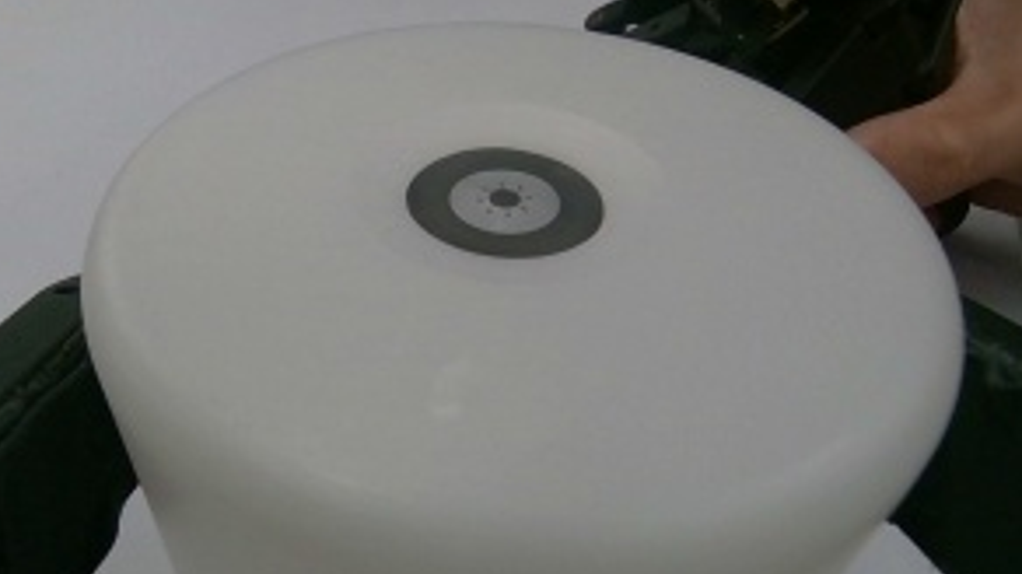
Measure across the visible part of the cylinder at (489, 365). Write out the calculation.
Actual size ≈ 6.8 cm
Edges: (96, 365), (960, 365)
Apparent size = 960 − 96 = 864 px
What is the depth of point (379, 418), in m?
0.053
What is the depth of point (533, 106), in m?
0.081
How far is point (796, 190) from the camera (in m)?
0.071
